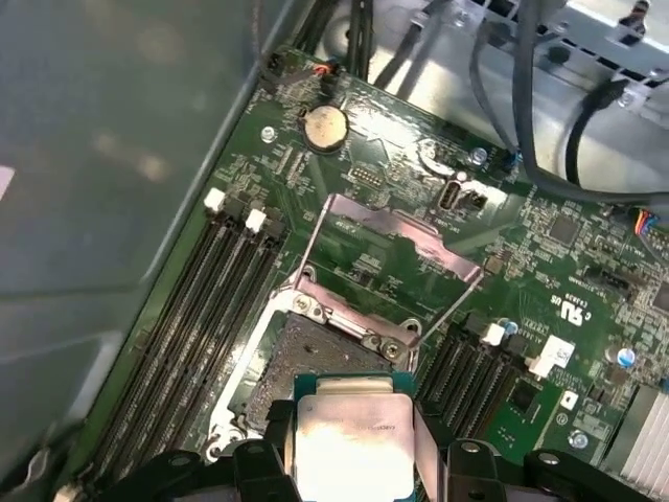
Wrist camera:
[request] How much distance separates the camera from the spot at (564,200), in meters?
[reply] 0.196 meters.
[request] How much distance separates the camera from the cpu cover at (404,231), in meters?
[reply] 0.197 meters.
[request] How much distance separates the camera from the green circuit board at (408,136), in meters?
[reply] 0.198 meters.
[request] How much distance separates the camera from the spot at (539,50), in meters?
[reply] 0.205 meters.
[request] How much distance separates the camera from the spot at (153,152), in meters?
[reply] 0.149 meters.
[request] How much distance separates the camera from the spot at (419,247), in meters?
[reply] 0.196 meters.
